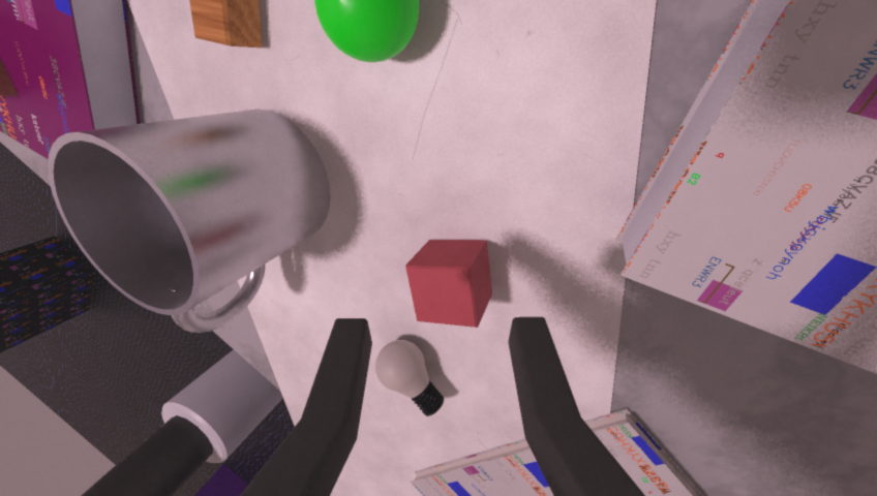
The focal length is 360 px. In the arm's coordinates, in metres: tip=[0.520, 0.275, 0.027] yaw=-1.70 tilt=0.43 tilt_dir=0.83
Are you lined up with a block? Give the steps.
Block: pixel (451, 281)
Where the gripper would land: (498, 228)
Offset right in the picture ≈ -0.014 m
Offset up in the picture ≈ -0.016 m
Picture right, in the arm's axes = (cos(yaw), sin(yaw)) = (cos(-1.70), sin(-1.70)) = (-0.129, -0.992)
Picture up, in the arm's axes = (-sin(yaw), cos(yaw)) = (0.992, -0.129)
Move = offset right × picture right + offset up × picture up = -0.014 × (-0.129, -0.992) + (-0.016) × (0.992, -0.129) = (-0.014, 0.016) m
Target = tip + move = (0.520, 0.275) + (-0.014, 0.016) = (0.506, 0.291) m
Distance to move = √((-0.014)² + 0.016²) = 0.021 m
Lined up (within 0.02 m)? 0.021 ≥ 0.02, so no
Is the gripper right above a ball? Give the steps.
Ball: pixel (368, 26)
Where the gripper would land: (498, 228)
Offset right in the picture ≈ -0.045 m
Offset up in the picture ≈ 0.086 m
Picture right, in the arm's axes = (cos(yaw), sin(yaw)) = (cos(-1.70), sin(-1.70)) = (-0.129, -0.992)
Picture up, in the arm's axes = (-sin(yaw), cos(yaw)) = (0.992, -0.129)
Move = offset right × picture right + offset up × picture up = -0.045 × (-0.129, -0.992) + 0.086 × (0.992, -0.129) = (0.091, 0.034) m
Target = tip + move = (0.520, 0.275) + (0.091, 0.034) = (0.611, 0.309) m
Distance to move = √(0.091² + 0.034²) = 0.097 m
Lined up (within 0.02 m)? 0.097 ≥ 0.02, so no
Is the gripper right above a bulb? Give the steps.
Bulb: pixel (407, 375)
Where the gripper would land: (498, 228)
Offset right in the picture ≈ -0.042 m
Offset up in the picture ≈ -0.092 m
Picture right, in the arm's axes = (cos(yaw), sin(yaw)) = (cos(-1.70), sin(-1.70)) = (-0.129, -0.992)
Picture up, in the arm's axes = (-sin(yaw), cos(yaw)) = (0.992, -0.129)
Move = offset right × picture right + offset up × picture up = -0.042 × (-0.129, -0.992) + (-0.092) × (0.992, -0.129) = (-0.086, 0.054) m
Target = tip + move = (0.520, 0.275) + (-0.086, 0.054) = (0.434, 0.329) m
Distance to move = √((-0.086)² + 0.054²) = 0.102 m
Lined up (within 0.02 m)? 0.102 ≥ 0.02, so no
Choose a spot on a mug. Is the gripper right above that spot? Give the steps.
Mug: pixel (211, 193)
Where the gripper would land: (498, 228)
Offset right in the picture ≈ -0.103 m
Offset up in the picture ≈ 0.028 m
Picture right, in the arm's axes = (cos(yaw), sin(yaw)) = (cos(-1.70), sin(-1.70)) = (-0.129, -0.992)
Picture up, in the arm's axes = (-sin(yaw), cos(yaw)) = (0.992, -0.129)
Move = offset right × picture right + offset up × picture up = -0.103 × (-0.129, -0.992) + 0.028 × (0.992, -0.129) = (0.041, 0.099) m
Target = tip + move = (0.520, 0.275) + (0.041, 0.099) = (0.561, 0.374) m
Distance to move = √(0.041² + 0.099²) = 0.107 m
Lined up (within 0.02 m)? 0.107 ≥ 0.02, so no
